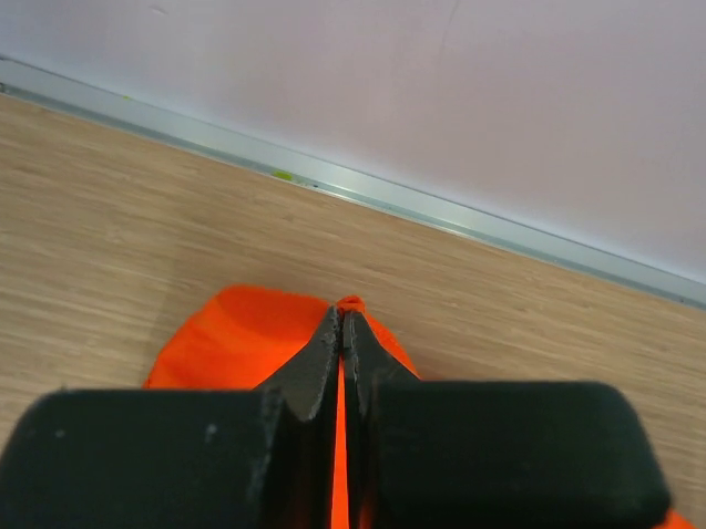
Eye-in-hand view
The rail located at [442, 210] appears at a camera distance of 42.1 centimetres.
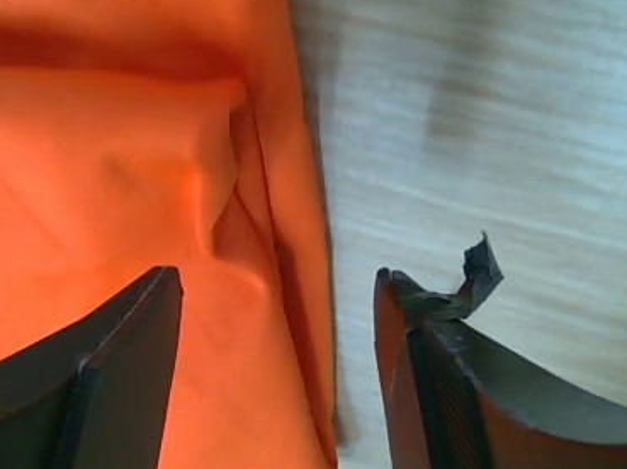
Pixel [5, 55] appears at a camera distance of 17.4 centimetres.
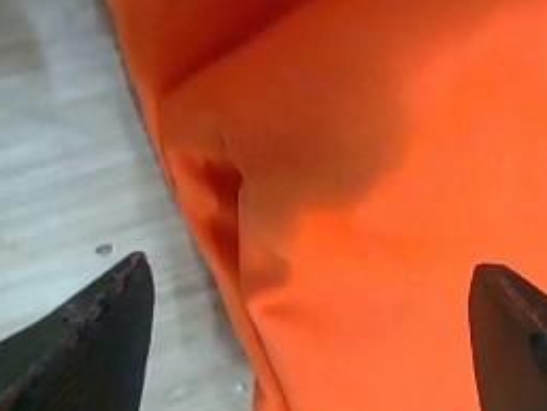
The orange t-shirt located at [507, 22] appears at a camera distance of 15.2 centimetres.
